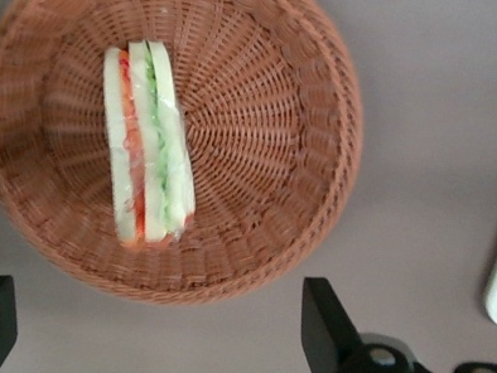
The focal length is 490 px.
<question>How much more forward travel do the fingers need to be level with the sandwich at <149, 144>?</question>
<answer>about 17.5 cm</answer>
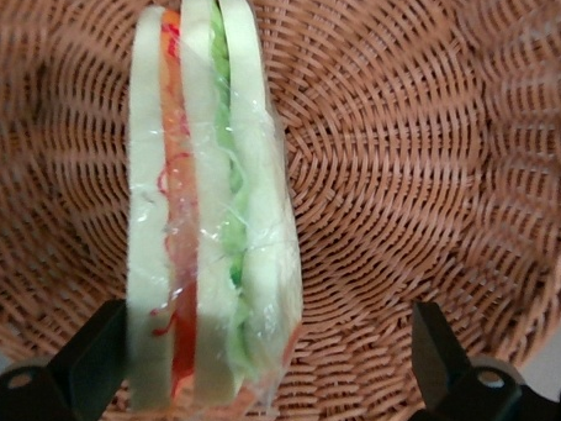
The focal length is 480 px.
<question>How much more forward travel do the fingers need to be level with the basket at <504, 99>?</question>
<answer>about 5.6 cm</answer>
